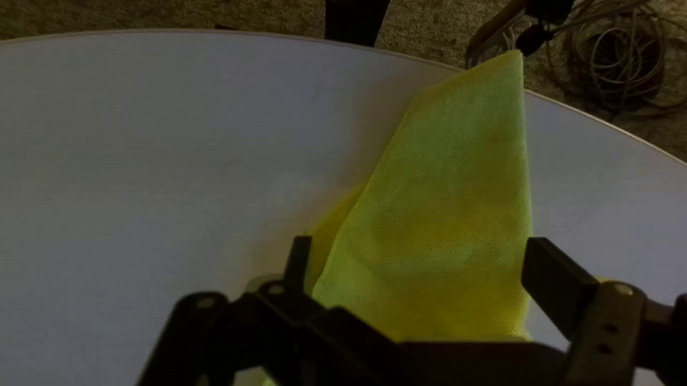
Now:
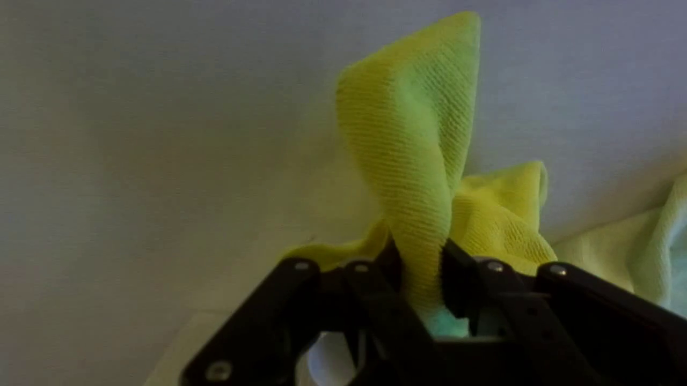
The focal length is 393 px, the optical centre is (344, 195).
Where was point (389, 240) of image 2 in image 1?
on the gripper
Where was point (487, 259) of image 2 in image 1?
on the gripper
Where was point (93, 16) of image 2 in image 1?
out of view
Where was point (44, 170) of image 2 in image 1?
out of view
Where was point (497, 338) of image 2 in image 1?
on the gripper
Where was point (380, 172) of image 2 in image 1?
moved
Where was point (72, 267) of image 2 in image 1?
out of view
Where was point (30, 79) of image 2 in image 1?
out of view
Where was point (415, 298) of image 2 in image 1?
on the gripper
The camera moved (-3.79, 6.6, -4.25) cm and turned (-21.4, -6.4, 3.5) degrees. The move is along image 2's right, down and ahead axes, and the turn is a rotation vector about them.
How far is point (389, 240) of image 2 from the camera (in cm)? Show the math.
Match in image 1: it moves with the camera, so can't triangulate
Depth ≈ 15.2 cm
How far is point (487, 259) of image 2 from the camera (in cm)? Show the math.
Match in image 1: it moves with the camera, so can't triangulate
Depth ≈ 12.6 cm
